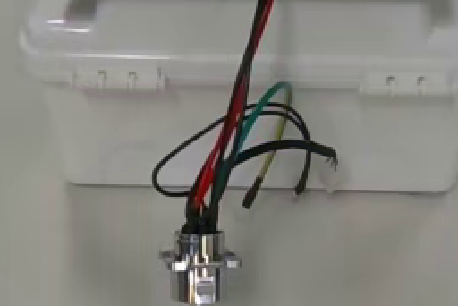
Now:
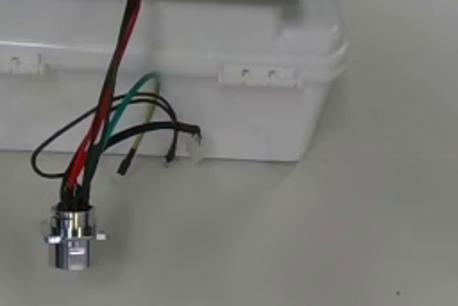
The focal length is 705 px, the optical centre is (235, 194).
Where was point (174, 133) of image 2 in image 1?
[307, 155]
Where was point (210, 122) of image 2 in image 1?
[346, 147]
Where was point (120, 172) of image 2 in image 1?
[245, 205]
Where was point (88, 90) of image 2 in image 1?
[212, 106]
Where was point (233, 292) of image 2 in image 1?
out of view
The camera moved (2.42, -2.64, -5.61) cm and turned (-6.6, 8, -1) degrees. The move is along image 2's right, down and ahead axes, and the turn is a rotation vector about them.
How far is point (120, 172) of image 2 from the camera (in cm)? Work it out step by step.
Same point in image 1: (245, 205)
Lens distortion: small
Corrected for the turn = (245, 205) rotated by (6.6, -8, 1) degrees = (146, 122)
Shift in y = 122 − 172 = -50 px
Pixels from centre = 122 − 194 = -72 px
Depth = (focal length × move down − pixels from centre × move ahead) ÷ shift = (705 × (-2.64) − (-72) × (-5.61)) ÷ (-50) = (-1861.2 − 403.92) ÷ (-50) = -2265.12 ÷ (-50) = 45.3 cm
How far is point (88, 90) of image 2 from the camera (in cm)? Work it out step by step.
Same point in image 1: (212, 106)
Lens distortion: small
Corrected for the turn = (212, 106) rotated by (6.6, -8, 1) degrees = (113, 19)
Shift in y = 19 − 90 = -71 px
Pixels from centre = 19 − 194 = -175 px
Depth = (focal length × move down − pixels from centre × move ahead) ÷ shift = (705 × (-2.64) − (-175) × (-5.61)) ÷ (-71) = (-1861.2 − 981.75) ÷ (-71) = -2842.95 ÷ (-71) = 40.0 cm
